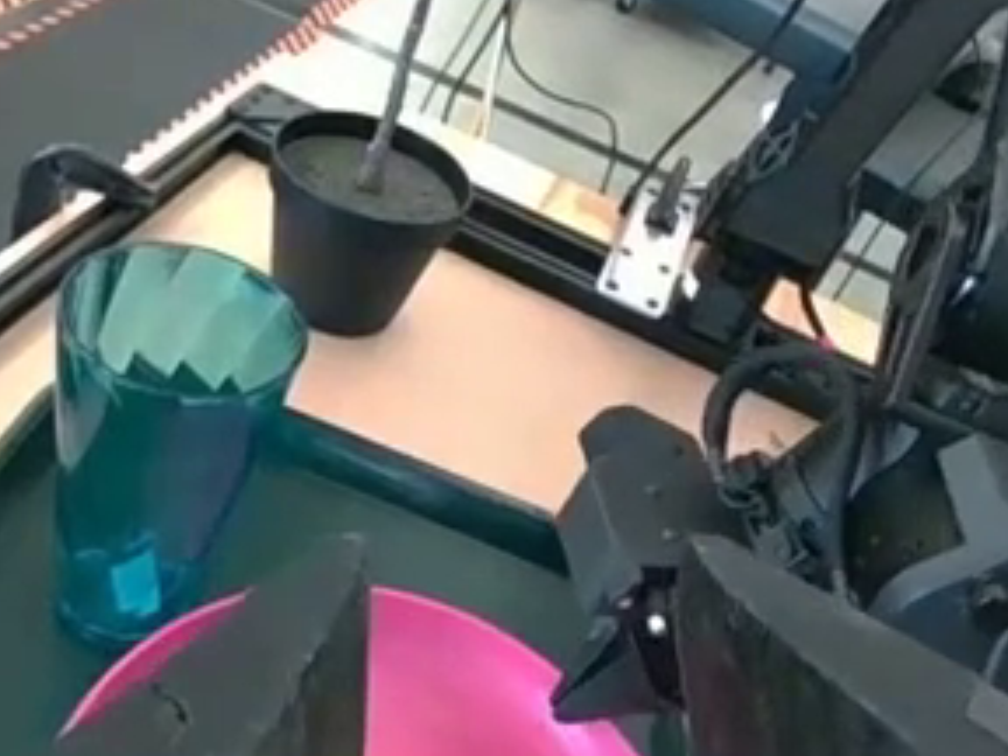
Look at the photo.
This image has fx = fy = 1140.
Would cropping away the left half of this picture keep the cup in view?

no

Where would the cup land, top or bottom, once the image is given a quarter-turn counterclockwise?

bottom

